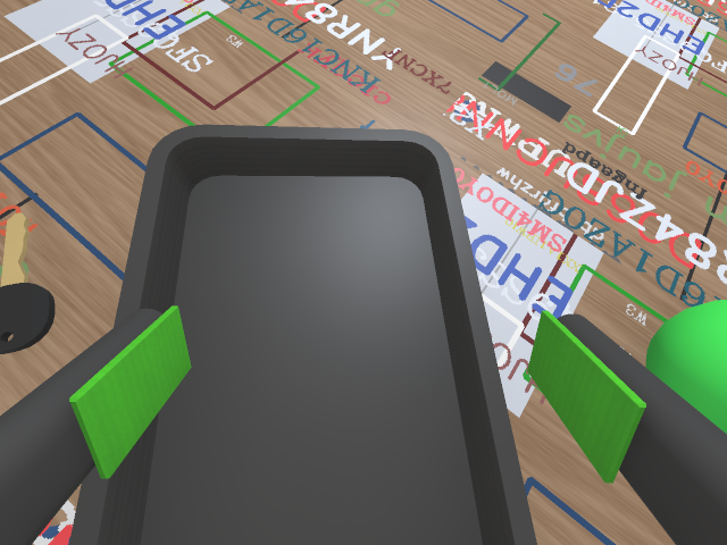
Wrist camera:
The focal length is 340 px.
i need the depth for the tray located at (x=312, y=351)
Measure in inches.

5.3 in.

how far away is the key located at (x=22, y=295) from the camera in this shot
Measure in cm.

Looks like 13.0 cm.

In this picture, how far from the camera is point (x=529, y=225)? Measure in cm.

17.3 cm.

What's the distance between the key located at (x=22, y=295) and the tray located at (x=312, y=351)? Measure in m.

I'd say 0.114 m.

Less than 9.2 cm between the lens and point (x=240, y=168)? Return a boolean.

False

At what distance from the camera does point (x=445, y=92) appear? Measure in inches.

Roughly 8.1 in from the viewpoint.

